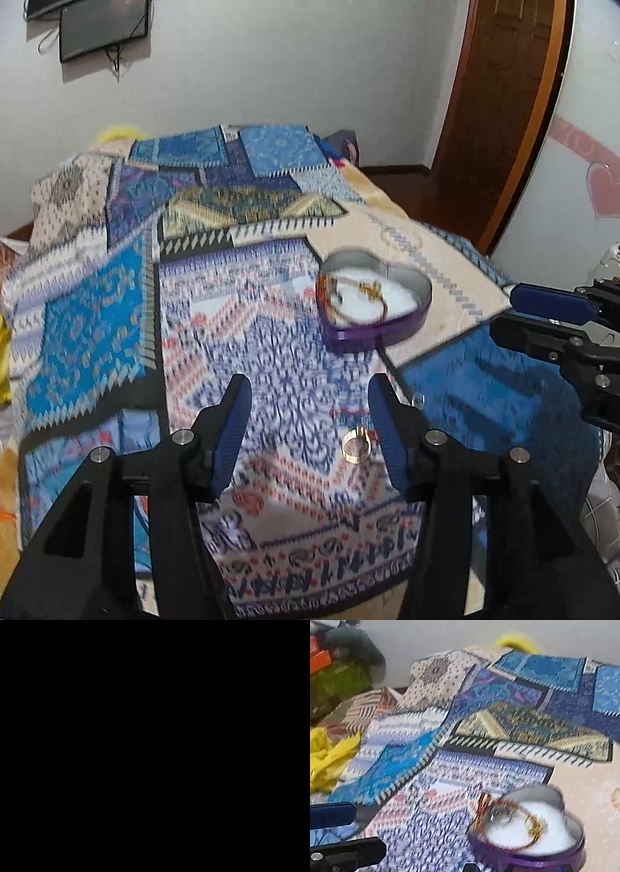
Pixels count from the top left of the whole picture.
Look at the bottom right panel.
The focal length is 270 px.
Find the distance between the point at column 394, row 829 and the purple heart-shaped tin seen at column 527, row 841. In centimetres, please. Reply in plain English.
The real-world distance between the point at column 394, row 829 and the purple heart-shaped tin seen at column 527, row 841 is approximately 15.3 cm.
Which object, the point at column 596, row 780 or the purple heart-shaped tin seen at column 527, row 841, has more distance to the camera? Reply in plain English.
Seen from the camera, of the point at column 596, row 780 and the purple heart-shaped tin seen at column 527, row 841 the further one is the point at column 596, row 780.
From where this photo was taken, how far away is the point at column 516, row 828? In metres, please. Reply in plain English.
From the lens, the point at column 516, row 828 is about 0.236 m away.
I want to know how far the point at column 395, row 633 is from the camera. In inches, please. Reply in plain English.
The point at column 395, row 633 sits 65.1 in from the camera.
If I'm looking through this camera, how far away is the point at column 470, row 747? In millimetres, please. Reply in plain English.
The point at column 470, row 747 sits 398 mm from the camera.
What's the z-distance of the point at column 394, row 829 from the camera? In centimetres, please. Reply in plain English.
The depth of the point at column 394, row 829 is 28.7 cm.
